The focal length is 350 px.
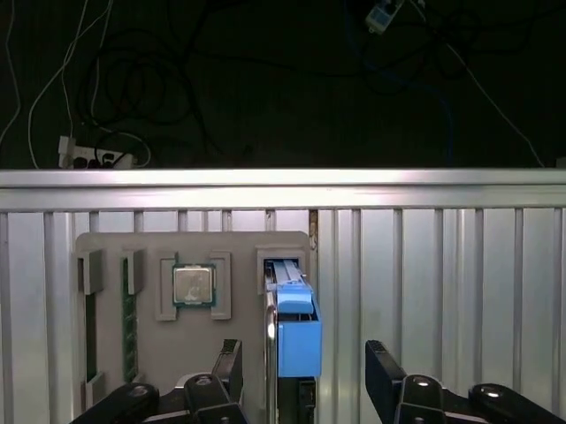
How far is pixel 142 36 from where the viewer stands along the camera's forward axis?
1.106 meters

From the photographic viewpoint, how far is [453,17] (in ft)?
3.780

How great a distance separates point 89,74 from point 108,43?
0.115 metres

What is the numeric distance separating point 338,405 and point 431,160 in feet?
3.362

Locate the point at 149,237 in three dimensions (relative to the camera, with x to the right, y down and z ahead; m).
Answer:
(-0.117, 0.018, 0.305)

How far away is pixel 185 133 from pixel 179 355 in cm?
92.9

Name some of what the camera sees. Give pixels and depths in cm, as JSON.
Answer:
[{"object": "processor chip", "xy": [193, 286], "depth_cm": 29.6}, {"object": "disk", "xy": [297, 336], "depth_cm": 16.3}, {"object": "grey holder plate", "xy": [115, 246], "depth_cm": 30.2}, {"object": "ribbed aluminium table", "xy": [443, 291], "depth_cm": 33.0}]

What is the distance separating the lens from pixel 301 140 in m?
1.139

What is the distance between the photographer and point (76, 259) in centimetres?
28.0

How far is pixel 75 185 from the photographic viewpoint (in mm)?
309

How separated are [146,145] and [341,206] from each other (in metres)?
0.961

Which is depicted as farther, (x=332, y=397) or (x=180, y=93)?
(x=180, y=93)

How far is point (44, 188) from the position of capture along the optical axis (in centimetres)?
30.8

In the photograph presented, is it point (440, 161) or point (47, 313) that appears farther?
point (440, 161)

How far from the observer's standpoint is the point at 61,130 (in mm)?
1112

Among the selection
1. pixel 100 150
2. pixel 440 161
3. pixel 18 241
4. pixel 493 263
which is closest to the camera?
pixel 18 241

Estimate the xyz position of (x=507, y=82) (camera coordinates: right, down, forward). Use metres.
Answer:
(0.762, -0.457, 1.177)

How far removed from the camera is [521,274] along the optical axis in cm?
33.4
